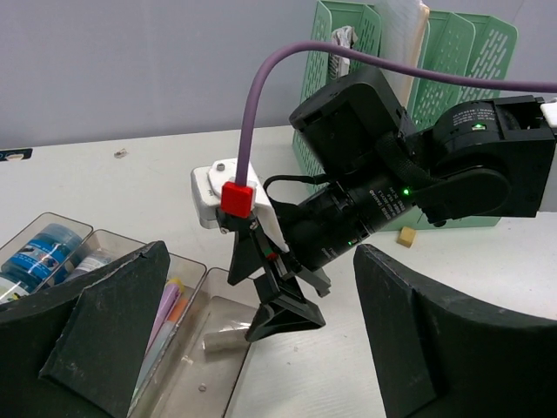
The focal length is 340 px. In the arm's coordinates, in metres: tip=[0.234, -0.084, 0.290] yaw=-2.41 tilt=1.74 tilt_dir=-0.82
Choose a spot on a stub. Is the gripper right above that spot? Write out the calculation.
Stub: pixel (221, 341)
Spot straight below the gripper: below the image
Error right in the image ≈ -0.025 m
Error up in the image ≈ 0.101 m
Image right, in the arm's axes = (cos(yaw), sin(yaw)) = (cos(-2.41), sin(-2.41)) = (-0.744, -0.668)
Image up, in the arm's axes = (-sin(yaw), cos(yaw)) = (0.668, -0.744)
Move = error right · image right + error up · image up = -0.025 · (-0.744, -0.668) + 0.101 · (0.668, -0.744) = (0.086, -0.058) m
Target = tip + move = (0.234, -0.084) + (0.086, -0.058) = (0.320, -0.142) m
Distance to move = √(0.086² + (-0.058)²) = 0.104 m
Lined up (within 0.02 m)? 0.104 ≥ 0.02, so no
